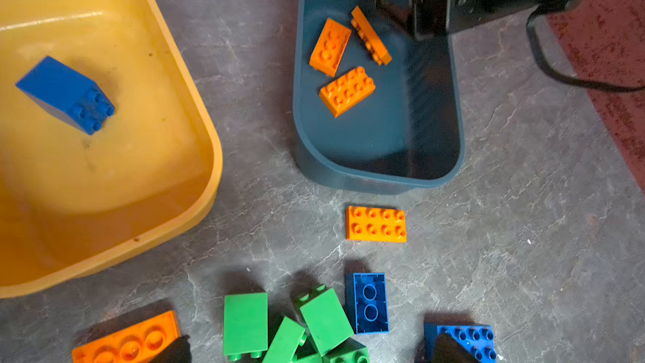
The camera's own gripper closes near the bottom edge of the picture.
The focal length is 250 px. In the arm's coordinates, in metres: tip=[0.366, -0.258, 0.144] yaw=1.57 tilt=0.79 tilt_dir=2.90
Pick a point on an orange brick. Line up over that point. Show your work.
Orange brick: pixel (107, 360)
Where the gripper would land: (277, 319)
Error right in the image ≈ -0.118 m
Error up in the image ≈ -0.023 m
Image right, in the arm's axes = (cos(yaw), sin(yaw)) = (cos(1.57), sin(1.57)) = (0.001, 1.000)
Image up, in the arm's axes = (-sin(yaw), cos(yaw)) = (-1.000, 0.001)
Move = error right · image right + error up · image up = -0.118 · (0.001, 1.000) + (-0.023) · (-1.000, 0.001) = (0.023, -0.118) m
Goal = tip + move = (0.366, -0.258) + (0.023, -0.118) = (0.389, -0.376) m
Length of the move = √(0.023² + (-0.118)²) = 0.120 m
Lined up already (within 0.02 m)? 0.120 ≥ 0.02, so no
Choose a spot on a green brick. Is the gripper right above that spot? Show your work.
Green brick: pixel (245, 323)
Where the gripper would land: (277, 319)
Error right in the image ≈ -0.024 m
Error up in the image ≈ -0.001 m
Image right, in the arm's axes = (cos(yaw), sin(yaw)) = (cos(1.57), sin(1.57)) = (0.001, 1.000)
Image up, in the arm's axes = (-sin(yaw), cos(yaw)) = (-1.000, 0.001)
Move = error right · image right + error up · image up = -0.024 · (0.001, 1.000) + (-0.001) · (-1.000, 0.001) = (0.001, -0.024) m
Goal = tip + move = (0.366, -0.258) + (0.001, -0.024) = (0.367, -0.282) m
Length of the move = √(0.001² + (-0.024)²) = 0.024 m
Lined up (within 0.02 m)? 0.024 ≥ 0.02, so no
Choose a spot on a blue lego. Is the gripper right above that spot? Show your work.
Blue lego: pixel (68, 95)
Where the gripper would land: (277, 319)
Error right in the image ≈ -0.164 m
Error up in the image ≈ 0.153 m
Image right, in the arm's axes = (cos(yaw), sin(yaw)) = (cos(1.57), sin(1.57)) = (0.001, 1.000)
Image up, in the arm's axes = (-sin(yaw), cos(yaw)) = (-1.000, 0.001)
Move = error right · image right + error up · image up = -0.164 · (0.001, 1.000) + 0.153 · (-1.000, 0.001) = (-0.153, -0.164) m
Goal = tip + move = (0.366, -0.258) + (-0.153, -0.164) = (0.213, -0.422) m
Length of the move = √((-0.153)² + (-0.164)²) = 0.224 m
Lined up (within 0.02 m)? 0.224 ≥ 0.02, so no
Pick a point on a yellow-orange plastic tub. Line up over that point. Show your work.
Yellow-orange plastic tub: pixel (76, 200)
Where the gripper would land: (277, 319)
Error right in the image ≈ -0.163 m
Error up in the image ≈ 0.087 m
Image right, in the arm's axes = (cos(yaw), sin(yaw)) = (cos(1.57), sin(1.57)) = (0.001, 1.000)
Image up, in the arm's axes = (-sin(yaw), cos(yaw)) = (-1.000, 0.001)
Move = error right · image right + error up · image up = -0.163 · (0.001, 1.000) + 0.087 · (-1.000, 0.001) = (-0.087, -0.163) m
Goal = tip + move = (0.366, -0.258) + (-0.087, -0.163) = (0.279, -0.421) m
Length of the move = √((-0.087)² + (-0.163)²) = 0.185 m
Lined up already (within 0.02 m)? 0.185 ≥ 0.02, so no
